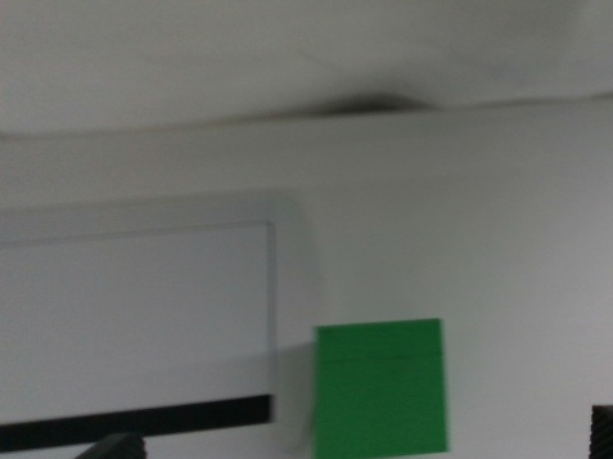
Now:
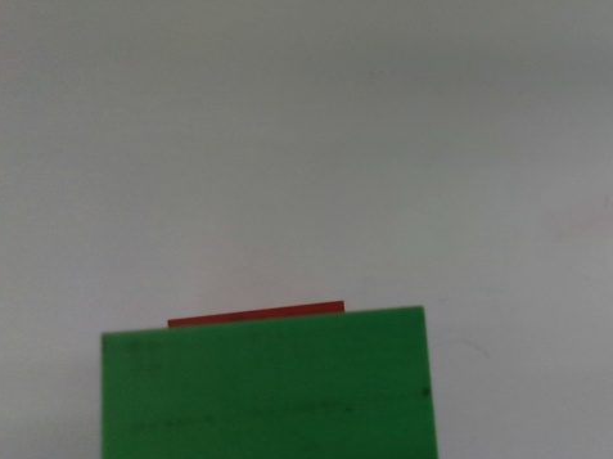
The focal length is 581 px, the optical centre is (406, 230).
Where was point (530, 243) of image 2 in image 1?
out of view
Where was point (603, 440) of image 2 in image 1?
out of view
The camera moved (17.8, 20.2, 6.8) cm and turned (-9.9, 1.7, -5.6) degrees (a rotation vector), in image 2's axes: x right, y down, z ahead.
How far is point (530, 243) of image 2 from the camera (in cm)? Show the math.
Same point in image 1: out of view, so can't triangulate
Depth by eye ≈ 21.6 cm
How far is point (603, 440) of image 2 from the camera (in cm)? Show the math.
Same point in image 1: out of view, so can't triangulate
Depth by eye ≈ 21.6 cm
